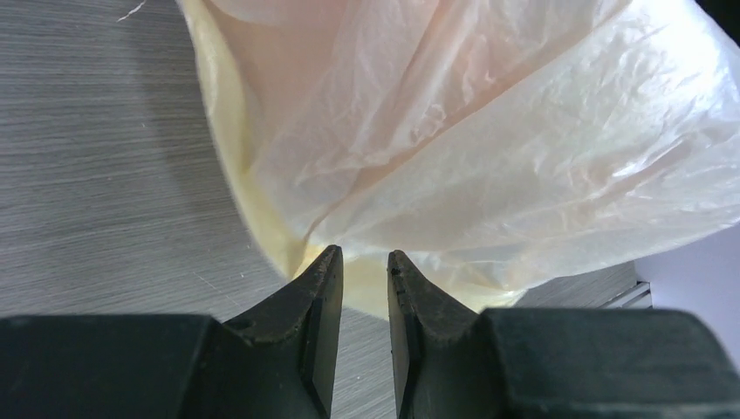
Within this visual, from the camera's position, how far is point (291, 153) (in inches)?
11.33

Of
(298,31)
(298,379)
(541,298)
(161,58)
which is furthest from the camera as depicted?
(541,298)

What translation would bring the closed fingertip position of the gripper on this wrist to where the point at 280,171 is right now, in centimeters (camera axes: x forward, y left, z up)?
(13.9, 6.6, 4.9)

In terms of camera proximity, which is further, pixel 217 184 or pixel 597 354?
pixel 217 184

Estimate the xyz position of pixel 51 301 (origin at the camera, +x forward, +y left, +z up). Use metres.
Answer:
(0.232, 0.197, -0.056)

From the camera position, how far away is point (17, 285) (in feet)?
0.734

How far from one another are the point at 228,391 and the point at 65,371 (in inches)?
0.69

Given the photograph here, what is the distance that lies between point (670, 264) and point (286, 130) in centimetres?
67.7

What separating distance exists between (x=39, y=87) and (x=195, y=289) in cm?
16.1

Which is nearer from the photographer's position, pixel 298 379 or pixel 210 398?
pixel 210 398

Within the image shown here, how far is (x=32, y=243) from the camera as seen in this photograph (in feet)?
0.747

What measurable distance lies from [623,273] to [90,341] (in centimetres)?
73.9

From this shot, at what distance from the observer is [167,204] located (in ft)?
0.877

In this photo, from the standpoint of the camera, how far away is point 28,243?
0.227 metres

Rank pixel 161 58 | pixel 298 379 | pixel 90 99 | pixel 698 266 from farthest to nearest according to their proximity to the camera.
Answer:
pixel 698 266 → pixel 161 58 → pixel 90 99 → pixel 298 379

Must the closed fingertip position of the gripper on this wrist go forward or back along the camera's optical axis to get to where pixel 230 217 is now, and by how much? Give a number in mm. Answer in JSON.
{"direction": "forward", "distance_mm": 140}

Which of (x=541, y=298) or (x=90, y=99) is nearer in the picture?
(x=90, y=99)

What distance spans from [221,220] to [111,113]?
0.101 meters

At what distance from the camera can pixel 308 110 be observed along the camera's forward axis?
28.9 centimetres

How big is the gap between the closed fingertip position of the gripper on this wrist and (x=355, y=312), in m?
0.210

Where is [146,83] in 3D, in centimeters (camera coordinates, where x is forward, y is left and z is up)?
(26.3, 15.7, 9.1)

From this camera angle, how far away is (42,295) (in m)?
0.229

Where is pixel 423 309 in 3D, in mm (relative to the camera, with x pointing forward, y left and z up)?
(86, -12, -22)

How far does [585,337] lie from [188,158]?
29.1cm

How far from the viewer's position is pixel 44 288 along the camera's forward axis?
23.0 centimetres

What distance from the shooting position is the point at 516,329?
3.4 cm

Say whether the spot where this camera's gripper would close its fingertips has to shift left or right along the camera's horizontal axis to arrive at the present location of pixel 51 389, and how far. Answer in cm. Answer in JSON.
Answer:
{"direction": "left", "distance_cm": 2.3}
